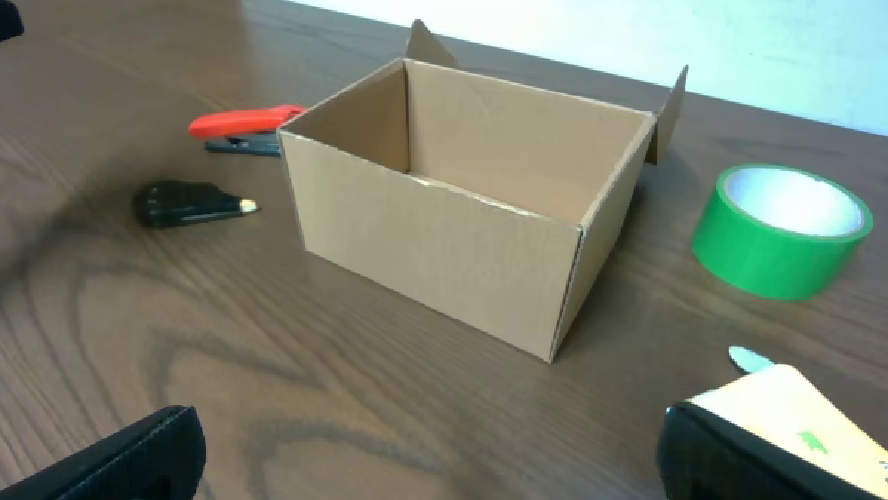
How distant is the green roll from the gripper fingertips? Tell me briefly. 29.8 cm.
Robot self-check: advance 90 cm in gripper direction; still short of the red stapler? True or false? False.
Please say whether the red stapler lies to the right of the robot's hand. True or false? False.
